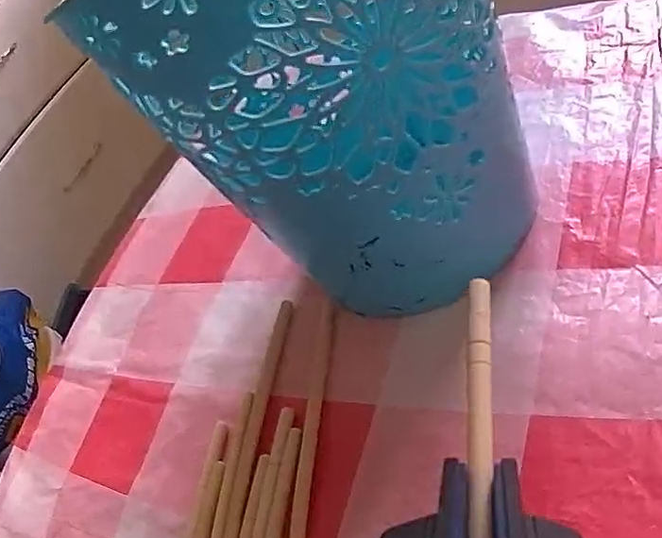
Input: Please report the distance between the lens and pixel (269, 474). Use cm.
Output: I'd say 19.7 cm.
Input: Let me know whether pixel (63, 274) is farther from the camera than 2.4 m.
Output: No.
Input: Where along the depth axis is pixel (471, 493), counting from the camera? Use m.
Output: It's roughly 0.111 m from the lens.
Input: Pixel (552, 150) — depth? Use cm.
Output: About 23.2 cm from the camera.
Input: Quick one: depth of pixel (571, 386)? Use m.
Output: It's roughly 0.161 m from the lens.
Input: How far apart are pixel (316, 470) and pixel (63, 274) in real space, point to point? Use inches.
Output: Around 48.3 in.
